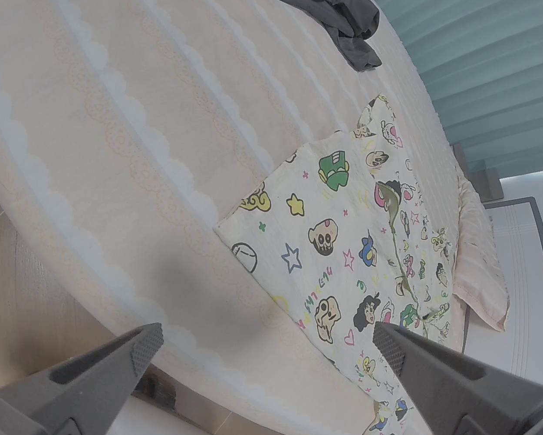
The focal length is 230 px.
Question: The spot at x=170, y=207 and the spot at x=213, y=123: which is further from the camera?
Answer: spot at x=213, y=123

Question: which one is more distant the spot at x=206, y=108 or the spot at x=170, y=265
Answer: spot at x=206, y=108

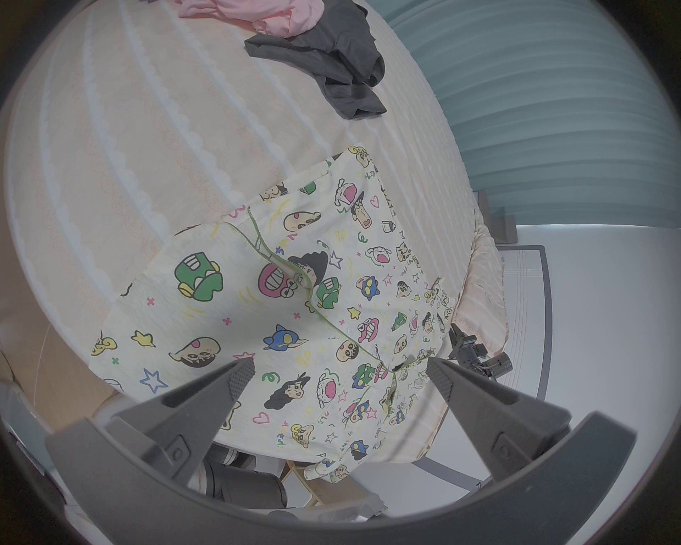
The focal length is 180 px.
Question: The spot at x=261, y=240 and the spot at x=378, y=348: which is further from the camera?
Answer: spot at x=378, y=348

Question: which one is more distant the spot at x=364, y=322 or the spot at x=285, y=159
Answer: spot at x=364, y=322

